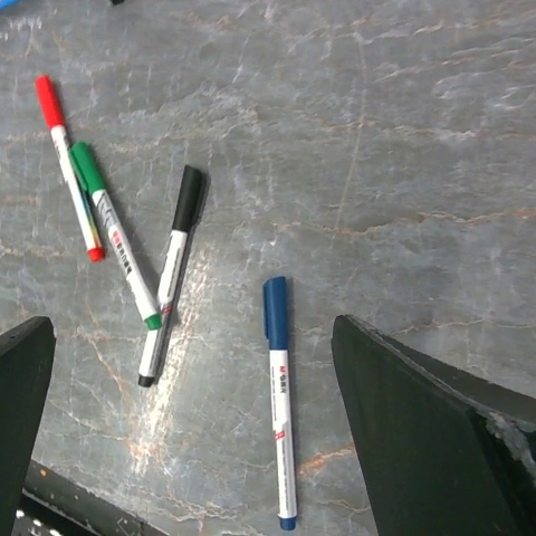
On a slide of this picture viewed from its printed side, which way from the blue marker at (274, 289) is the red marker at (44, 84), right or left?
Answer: Left.
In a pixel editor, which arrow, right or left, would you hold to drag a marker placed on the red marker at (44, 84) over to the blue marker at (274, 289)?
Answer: Right.
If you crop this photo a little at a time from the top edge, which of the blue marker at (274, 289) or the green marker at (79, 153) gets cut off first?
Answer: The green marker.
